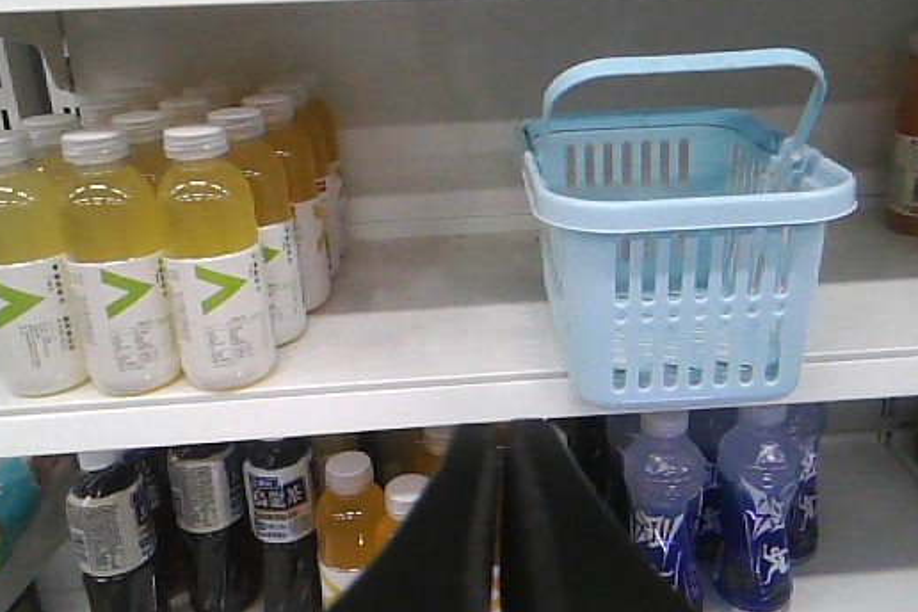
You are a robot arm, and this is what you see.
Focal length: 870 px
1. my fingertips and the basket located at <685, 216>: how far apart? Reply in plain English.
Distance is 40.7 centimetres.
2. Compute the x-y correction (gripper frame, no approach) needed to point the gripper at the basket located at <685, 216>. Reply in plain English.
Go 11.3 centimetres right and 8.9 centimetres down.
